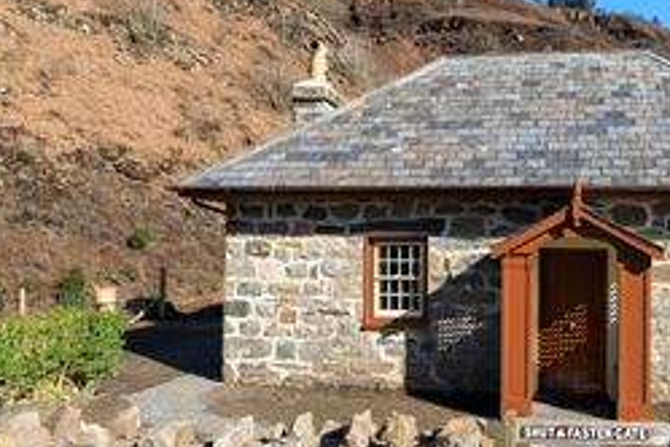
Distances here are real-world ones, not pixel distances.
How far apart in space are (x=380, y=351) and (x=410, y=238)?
6.26 feet

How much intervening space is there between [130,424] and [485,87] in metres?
9.61

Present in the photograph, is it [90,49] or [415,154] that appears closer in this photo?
[415,154]

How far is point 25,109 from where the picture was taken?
32.6 metres

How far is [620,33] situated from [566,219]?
63.7 meters

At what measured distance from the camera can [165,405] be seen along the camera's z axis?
10.7 m

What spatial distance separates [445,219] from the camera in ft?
35.0

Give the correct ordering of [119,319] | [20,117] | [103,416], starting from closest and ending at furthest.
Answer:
[103,416] < [119,319] < [20,117]

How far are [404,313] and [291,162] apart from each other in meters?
3.18

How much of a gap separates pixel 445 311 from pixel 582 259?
238cm

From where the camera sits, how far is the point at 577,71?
12964 millimetres

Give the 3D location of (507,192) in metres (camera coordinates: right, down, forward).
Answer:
(2.70, -0.48, 10.05)

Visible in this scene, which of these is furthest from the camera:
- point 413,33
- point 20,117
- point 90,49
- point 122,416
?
point 413,33

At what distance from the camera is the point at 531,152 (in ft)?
35.3

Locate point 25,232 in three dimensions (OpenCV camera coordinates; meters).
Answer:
(-10.99, 0.37, 26.28)

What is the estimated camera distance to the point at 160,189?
32.0 metres

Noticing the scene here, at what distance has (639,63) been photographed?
12826 millimetres

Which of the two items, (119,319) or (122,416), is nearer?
(122,416)

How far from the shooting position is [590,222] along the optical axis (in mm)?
9122

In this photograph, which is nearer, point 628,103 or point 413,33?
point 628,103

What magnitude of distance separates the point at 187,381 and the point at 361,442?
7.98 m

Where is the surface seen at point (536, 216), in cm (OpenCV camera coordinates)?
(324, -11, 1025)

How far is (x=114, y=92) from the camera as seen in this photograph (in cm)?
3688
